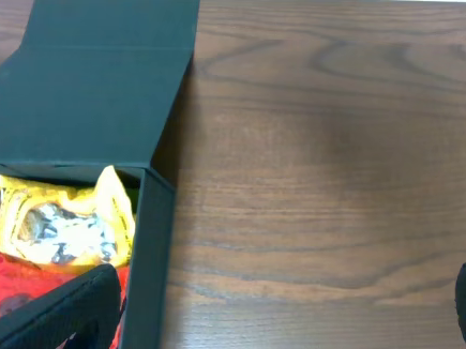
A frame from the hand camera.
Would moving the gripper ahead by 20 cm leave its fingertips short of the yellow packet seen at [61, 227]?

no

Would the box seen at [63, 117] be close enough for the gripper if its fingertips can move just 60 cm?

yes

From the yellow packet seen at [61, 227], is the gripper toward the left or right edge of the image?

right

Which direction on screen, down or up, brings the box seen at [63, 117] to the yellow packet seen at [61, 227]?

down

